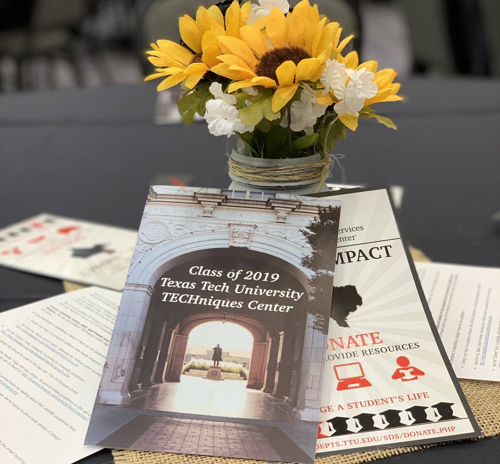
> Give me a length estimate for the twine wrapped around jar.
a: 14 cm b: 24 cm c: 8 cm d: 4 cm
c
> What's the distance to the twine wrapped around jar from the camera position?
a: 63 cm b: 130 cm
a
